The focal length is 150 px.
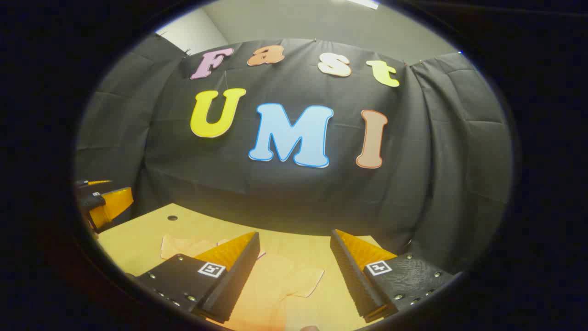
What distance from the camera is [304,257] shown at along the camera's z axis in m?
0.45

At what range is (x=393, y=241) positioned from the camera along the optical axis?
23.26 inches

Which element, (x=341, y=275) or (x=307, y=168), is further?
(x=307, y=168)

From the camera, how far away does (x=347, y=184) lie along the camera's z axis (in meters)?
0.63

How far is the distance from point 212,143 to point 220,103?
0.26 meters

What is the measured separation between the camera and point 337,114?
0.61 m

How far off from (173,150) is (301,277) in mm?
932

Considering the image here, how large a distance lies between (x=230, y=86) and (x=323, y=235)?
103.8cm

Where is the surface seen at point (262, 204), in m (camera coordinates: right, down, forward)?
(-0.147, 0.180, 0.639)

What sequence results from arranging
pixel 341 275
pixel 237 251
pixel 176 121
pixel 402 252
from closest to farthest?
pixel 237 251
pixel 341 275
pixel 402 252
pixel 176 121

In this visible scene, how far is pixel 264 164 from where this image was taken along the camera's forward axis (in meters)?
0.63

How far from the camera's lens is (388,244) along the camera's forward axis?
0.60 metres

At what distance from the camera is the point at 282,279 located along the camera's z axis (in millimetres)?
321

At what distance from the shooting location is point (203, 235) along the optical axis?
46.3 cm

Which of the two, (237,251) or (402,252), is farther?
(402,252)

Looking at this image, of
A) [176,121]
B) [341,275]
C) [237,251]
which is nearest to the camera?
[237,251]

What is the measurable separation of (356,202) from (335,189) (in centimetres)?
13.5

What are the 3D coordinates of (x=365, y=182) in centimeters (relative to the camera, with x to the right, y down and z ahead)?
(33.0, 6.8, 62.6)

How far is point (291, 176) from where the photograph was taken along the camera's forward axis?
631 mm

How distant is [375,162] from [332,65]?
64.1 cm

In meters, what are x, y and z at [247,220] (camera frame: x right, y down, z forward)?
(-0.225, 0.282, 0.646)

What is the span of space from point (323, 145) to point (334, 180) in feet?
0.59

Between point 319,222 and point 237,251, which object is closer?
point 237,251
